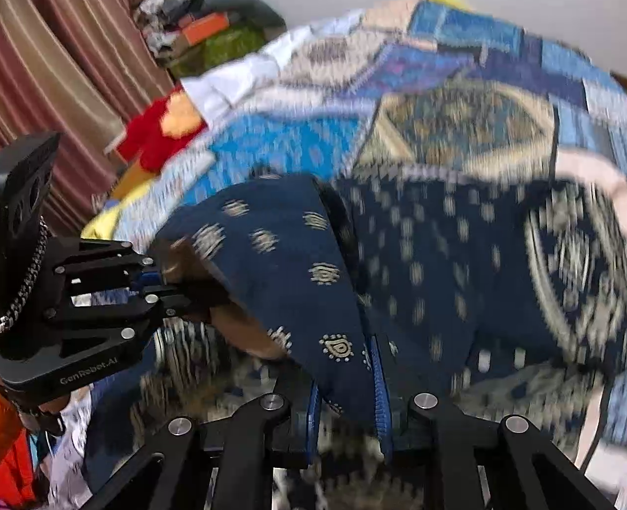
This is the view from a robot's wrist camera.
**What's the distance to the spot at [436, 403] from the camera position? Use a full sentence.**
Looking through the camera, the spot at [436, 403] is about 7.0 cm away.

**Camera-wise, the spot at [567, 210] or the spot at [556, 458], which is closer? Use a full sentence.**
Of the spot at [567, 210] and the spot at [556, 458], nearest the camera position is the spot at [556, 458].

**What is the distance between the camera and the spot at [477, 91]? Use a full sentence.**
Along the camera's viewing axis, the spot at [477, 91] is 30.6 cm out.

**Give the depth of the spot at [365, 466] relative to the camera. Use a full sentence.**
In this image, the depth of the spot at [365, 466] is roughly 11.8 cm.

